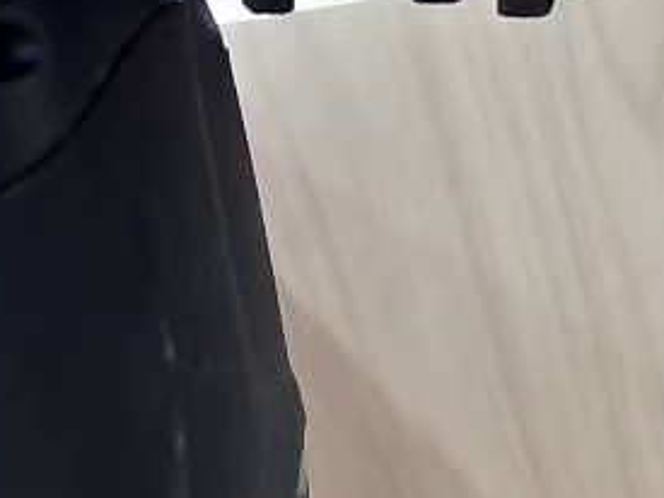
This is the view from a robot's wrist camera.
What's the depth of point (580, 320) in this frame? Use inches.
13in
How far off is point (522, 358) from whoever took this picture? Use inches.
14in
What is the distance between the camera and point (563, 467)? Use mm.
383mm
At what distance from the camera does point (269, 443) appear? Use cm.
8cm
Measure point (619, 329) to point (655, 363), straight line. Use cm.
2cm
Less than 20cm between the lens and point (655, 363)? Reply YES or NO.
NO
